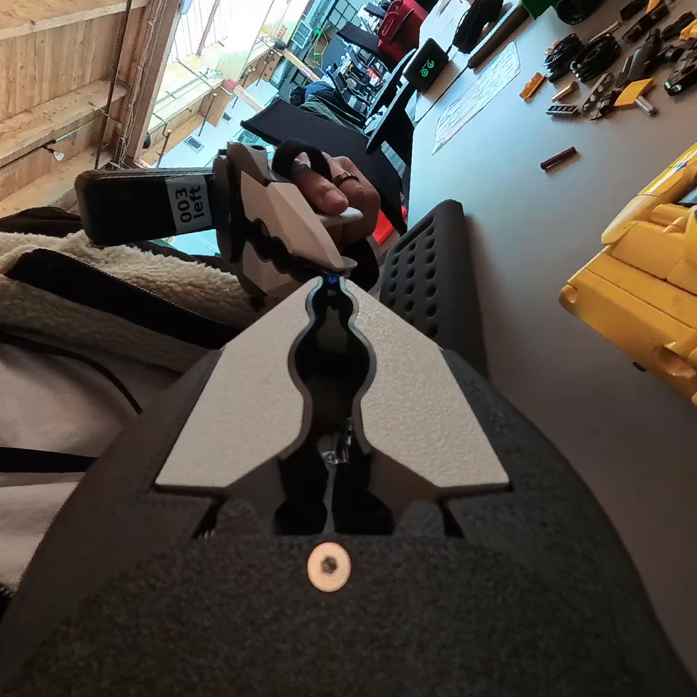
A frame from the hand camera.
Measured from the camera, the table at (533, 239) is 9.8 in away.
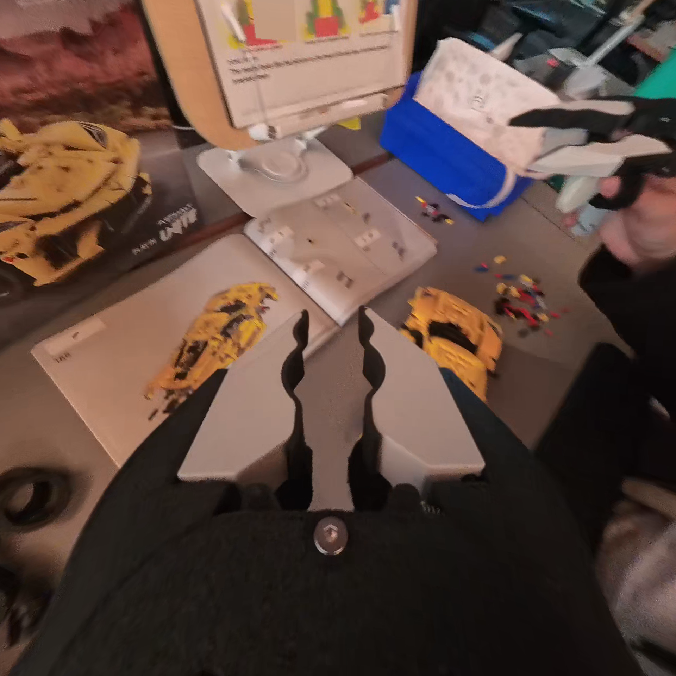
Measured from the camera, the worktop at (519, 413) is 15.1 in away.
